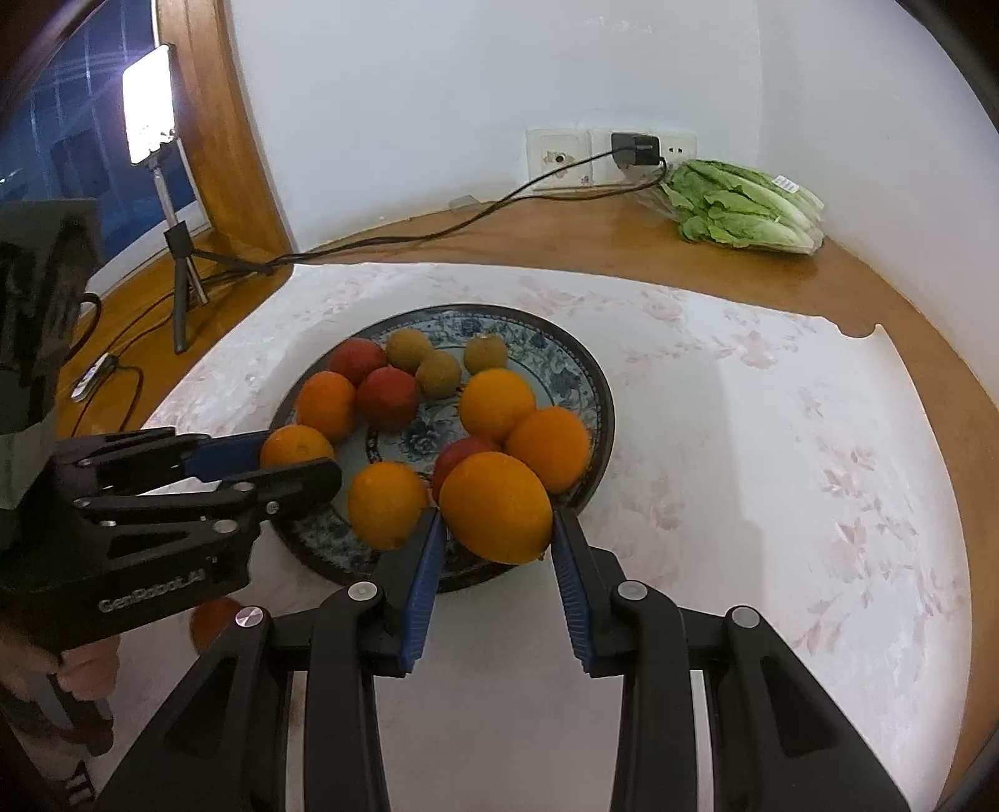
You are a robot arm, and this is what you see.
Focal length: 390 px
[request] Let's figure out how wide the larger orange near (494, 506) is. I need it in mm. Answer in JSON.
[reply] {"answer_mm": 38}
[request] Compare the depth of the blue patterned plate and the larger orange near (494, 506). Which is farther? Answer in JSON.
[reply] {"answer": "blue patterned plate"}
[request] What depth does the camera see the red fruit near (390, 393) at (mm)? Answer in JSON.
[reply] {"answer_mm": 173}
